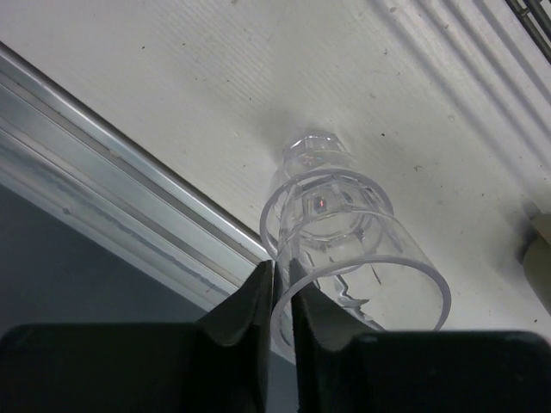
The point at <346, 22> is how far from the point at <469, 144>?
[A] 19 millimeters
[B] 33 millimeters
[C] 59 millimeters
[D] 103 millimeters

[D]

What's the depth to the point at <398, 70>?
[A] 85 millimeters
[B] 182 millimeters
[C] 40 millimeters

[B]

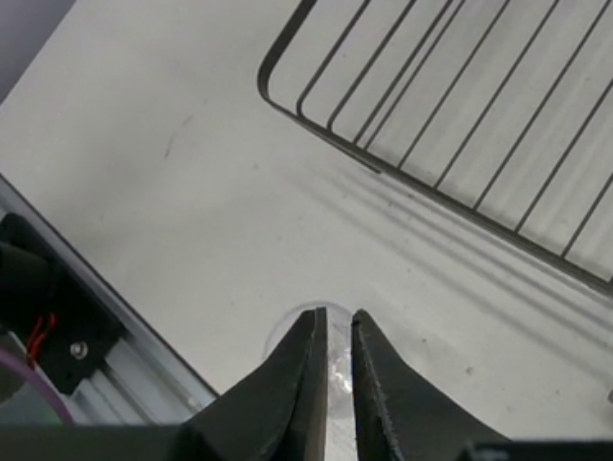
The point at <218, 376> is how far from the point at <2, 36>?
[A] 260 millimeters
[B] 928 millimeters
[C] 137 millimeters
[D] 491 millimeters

[D]

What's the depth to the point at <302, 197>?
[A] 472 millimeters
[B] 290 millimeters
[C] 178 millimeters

[A]

